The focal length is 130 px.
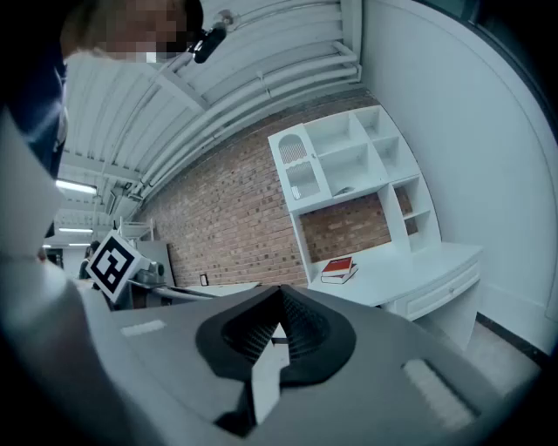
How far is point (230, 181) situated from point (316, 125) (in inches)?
41.50

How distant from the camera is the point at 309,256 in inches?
41.11

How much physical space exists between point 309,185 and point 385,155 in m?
0.778

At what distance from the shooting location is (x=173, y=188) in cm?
179.5

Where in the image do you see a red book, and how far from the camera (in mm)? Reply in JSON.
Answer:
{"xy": [339, 269], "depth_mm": 701}

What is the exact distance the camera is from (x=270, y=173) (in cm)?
127.4

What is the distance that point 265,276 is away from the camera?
4.028ft

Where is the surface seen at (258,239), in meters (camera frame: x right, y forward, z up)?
(-0.227, 1.272, -0.173)

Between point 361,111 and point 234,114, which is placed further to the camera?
point 234,114

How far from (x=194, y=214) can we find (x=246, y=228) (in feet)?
2.809

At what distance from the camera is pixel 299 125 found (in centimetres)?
87.6

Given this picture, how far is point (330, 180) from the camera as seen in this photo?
1.033m

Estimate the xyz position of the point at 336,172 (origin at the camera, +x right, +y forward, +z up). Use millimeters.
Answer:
(457, 1023, 416)

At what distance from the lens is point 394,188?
36.09 inches

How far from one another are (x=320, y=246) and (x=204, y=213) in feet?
4.608

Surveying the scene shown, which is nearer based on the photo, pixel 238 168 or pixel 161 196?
pixel 238 168

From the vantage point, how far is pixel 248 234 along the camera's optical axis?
1.307 m
